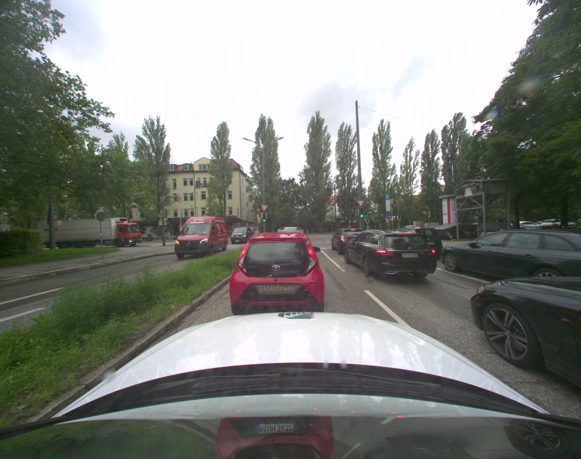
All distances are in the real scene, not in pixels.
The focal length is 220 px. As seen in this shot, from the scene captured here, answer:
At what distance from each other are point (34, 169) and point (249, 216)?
2474 inches

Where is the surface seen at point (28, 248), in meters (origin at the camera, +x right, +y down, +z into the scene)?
(-18.23, 1.28, 15.60)

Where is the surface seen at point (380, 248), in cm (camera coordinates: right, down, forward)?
(245, 51, 597)

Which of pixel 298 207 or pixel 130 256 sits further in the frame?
pixel 298 207

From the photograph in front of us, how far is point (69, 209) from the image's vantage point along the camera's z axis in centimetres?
5160

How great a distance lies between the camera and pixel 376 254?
19.7 feet

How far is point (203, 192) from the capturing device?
6494 cm

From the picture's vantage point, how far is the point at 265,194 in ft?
164

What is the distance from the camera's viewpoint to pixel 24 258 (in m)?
13.3

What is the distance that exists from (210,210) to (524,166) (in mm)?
49145

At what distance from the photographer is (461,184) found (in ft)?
53.0

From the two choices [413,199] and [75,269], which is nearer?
[75,269]

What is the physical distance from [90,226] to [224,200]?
28850mm

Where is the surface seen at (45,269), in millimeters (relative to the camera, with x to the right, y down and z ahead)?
(-11194, 1793, 10252)

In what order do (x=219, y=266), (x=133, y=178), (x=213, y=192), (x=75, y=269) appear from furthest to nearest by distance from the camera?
1. (x=213, y=192)
2. (x=133, y=178)
3. (x=75, y=269)
4. (x=219, y=266)

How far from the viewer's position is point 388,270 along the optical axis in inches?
229

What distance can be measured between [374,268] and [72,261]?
1617cm

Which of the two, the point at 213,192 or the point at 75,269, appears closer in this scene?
the point at 75,269

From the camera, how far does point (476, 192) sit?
48.9 feet

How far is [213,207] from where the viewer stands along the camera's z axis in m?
50.0

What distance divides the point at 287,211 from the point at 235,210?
14030mm

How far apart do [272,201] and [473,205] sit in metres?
39.0

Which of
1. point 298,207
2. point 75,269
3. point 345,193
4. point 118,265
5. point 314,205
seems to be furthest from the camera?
point 298,207
